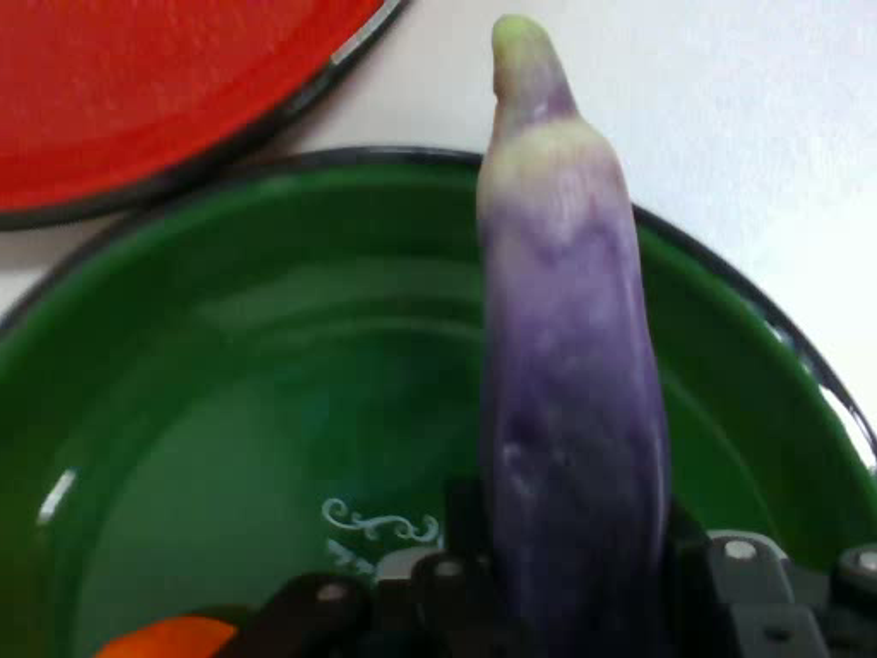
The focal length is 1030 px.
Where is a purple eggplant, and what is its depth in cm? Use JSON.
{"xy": [574, 429], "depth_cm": 15.7}
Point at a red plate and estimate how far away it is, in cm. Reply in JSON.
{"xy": [59, 101], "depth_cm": 24.1}
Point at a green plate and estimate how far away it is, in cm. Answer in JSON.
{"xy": [264, 376], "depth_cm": 24.2}
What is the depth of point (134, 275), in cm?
22.8
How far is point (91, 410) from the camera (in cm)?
24.1
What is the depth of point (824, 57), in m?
0.236
